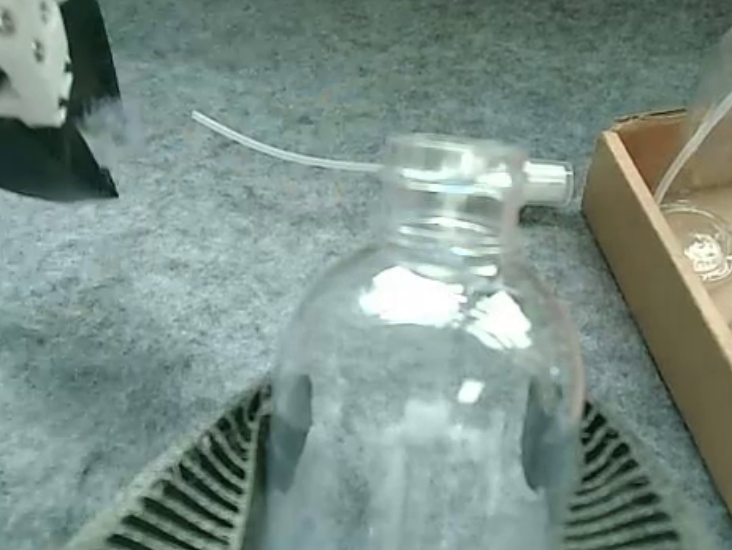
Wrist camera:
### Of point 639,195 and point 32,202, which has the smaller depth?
point 639,195

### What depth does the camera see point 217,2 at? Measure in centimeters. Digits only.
36.0

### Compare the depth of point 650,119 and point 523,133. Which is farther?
point 523,133

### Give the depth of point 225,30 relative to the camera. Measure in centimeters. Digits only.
34.7

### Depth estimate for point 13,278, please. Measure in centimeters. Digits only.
26.1

